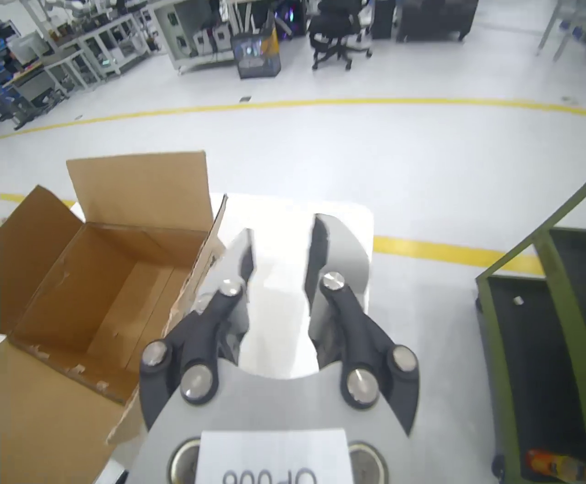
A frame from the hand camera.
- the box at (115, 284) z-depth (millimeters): 491
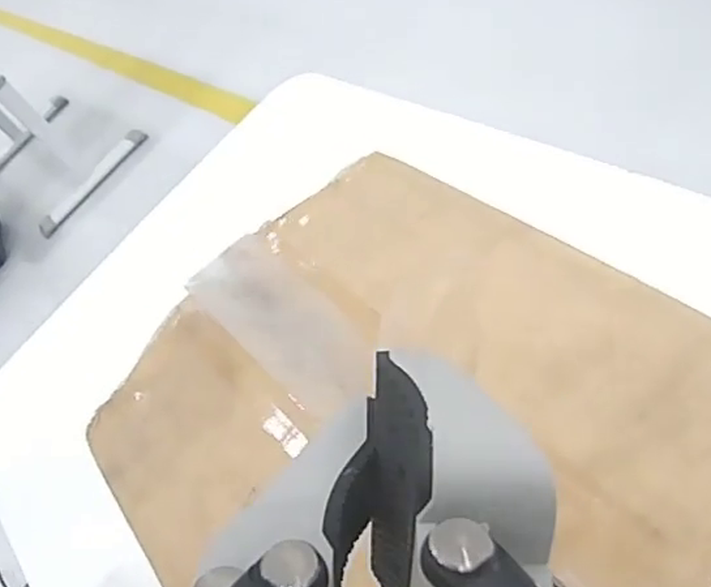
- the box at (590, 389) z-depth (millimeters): 241
